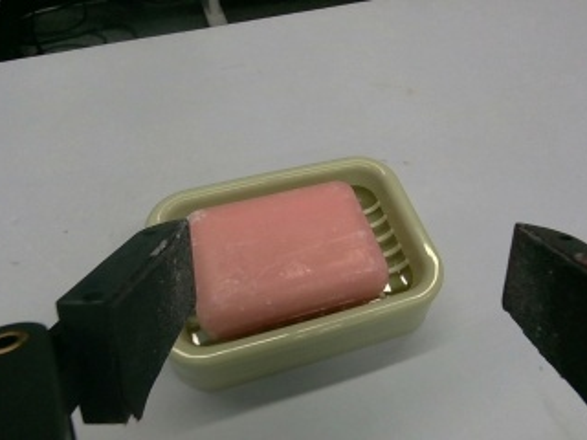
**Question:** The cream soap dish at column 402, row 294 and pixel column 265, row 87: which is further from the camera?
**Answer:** pixel column 265, row 87

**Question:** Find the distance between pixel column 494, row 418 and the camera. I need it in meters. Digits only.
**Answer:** 0.166

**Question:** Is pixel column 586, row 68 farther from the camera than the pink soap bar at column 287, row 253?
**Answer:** Yes.

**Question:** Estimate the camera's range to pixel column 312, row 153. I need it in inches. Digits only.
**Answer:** 9.9

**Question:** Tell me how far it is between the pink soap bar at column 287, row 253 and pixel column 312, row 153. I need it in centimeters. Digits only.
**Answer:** 10.9

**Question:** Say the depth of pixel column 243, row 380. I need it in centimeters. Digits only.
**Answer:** 17.0

